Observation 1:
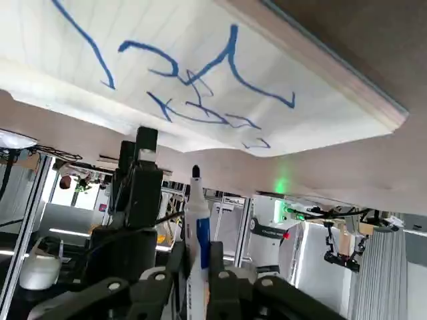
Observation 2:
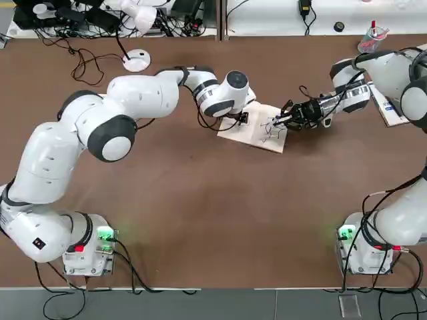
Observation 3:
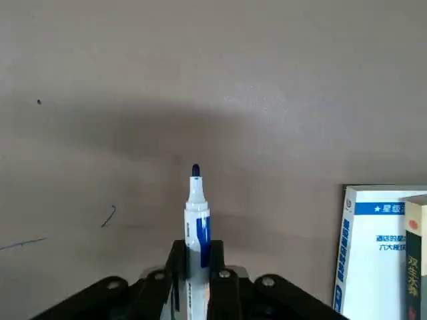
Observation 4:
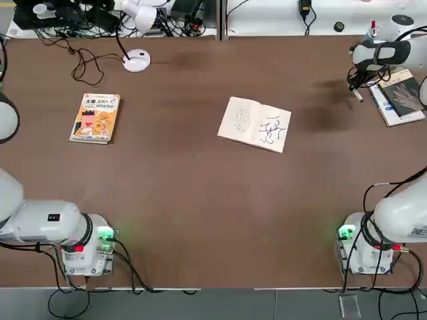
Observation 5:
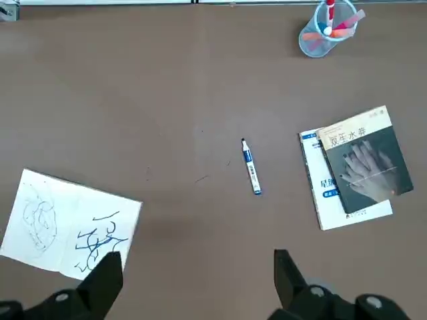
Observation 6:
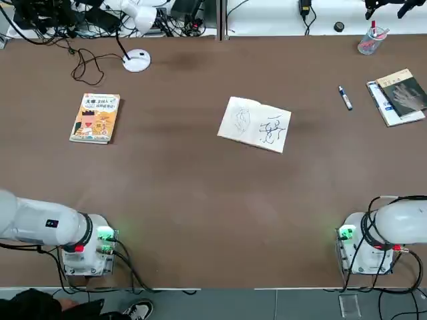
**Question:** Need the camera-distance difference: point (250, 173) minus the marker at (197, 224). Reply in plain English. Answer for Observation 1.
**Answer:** The difference in camera distance, point (250, 173) minus the marker at (197, 224), is 36.7 cm.

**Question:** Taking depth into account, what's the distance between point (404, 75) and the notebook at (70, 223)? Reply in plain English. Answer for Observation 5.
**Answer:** Measured point to point, point (404, 75) and the notebook at (70, 223) are 86.8 cm apart.

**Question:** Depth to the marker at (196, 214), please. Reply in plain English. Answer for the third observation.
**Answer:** The depth of the marker at (196, 214) is 14.0 cm.

